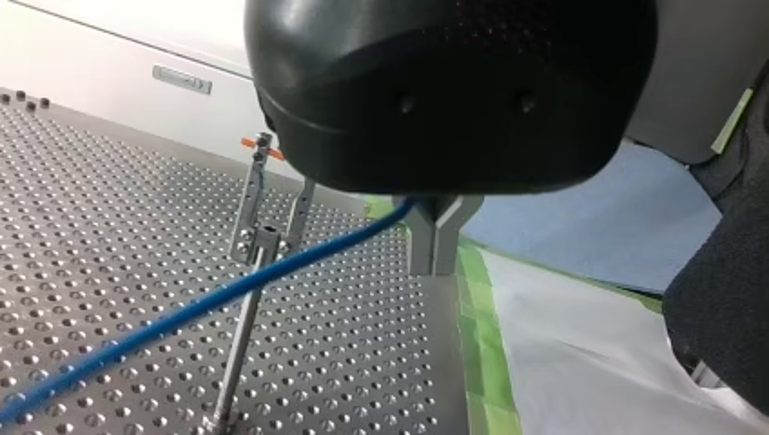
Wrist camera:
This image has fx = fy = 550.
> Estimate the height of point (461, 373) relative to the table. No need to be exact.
Its height is 0 centimetres.
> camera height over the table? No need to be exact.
It's 23 centimetres up.
